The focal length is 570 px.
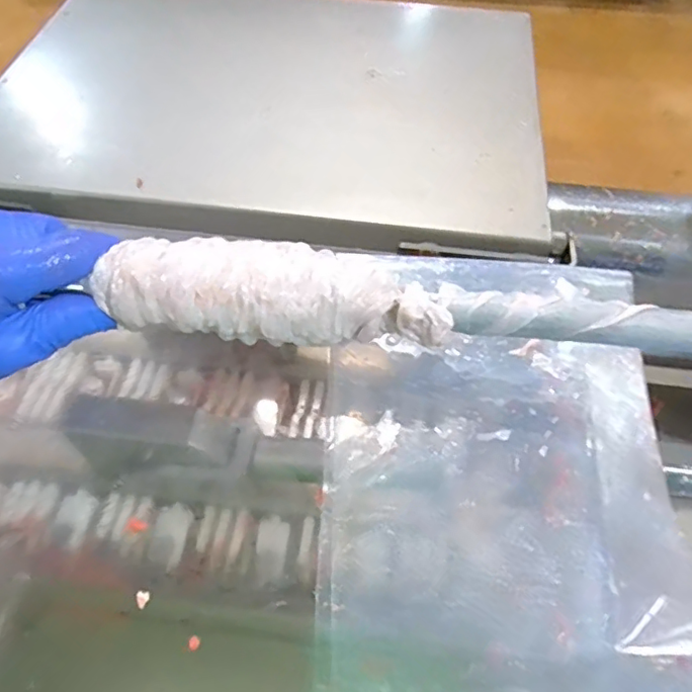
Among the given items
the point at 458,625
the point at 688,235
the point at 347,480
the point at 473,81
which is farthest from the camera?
the point at 473,81

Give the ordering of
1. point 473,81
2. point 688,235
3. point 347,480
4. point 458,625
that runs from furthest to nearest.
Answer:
point 473,81 → point 688,235 → point 347,480 → point 458,625

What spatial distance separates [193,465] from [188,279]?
0.370 feet

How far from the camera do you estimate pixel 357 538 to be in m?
0.25

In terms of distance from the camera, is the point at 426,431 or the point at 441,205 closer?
the point at 426,431

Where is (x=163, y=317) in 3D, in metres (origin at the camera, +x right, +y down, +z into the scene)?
(-0.085, -0.013, 0.266)

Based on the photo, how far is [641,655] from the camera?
0.24m

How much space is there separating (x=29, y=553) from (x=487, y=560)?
27.5 cm

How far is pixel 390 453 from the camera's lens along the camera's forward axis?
0.28 meters

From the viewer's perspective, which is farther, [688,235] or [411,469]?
[688,235]

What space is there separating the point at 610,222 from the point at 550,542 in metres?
0.30

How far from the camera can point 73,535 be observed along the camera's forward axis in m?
0.34

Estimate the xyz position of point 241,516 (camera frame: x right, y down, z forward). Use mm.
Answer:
(-63, 103, 348)

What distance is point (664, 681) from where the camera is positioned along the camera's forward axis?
0.24m

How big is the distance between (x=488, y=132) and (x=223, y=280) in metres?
0.33

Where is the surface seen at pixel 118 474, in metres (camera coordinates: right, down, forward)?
(-0.134, 0.076, 0.338)

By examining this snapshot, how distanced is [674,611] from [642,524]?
4.0 cm

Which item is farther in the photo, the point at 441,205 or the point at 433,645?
the point at 441,205

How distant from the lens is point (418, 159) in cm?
48.6

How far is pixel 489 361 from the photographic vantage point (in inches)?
12.08

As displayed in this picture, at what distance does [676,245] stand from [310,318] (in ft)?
1.13

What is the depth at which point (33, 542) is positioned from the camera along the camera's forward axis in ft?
1.14

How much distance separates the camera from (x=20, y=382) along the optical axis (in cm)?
39.8
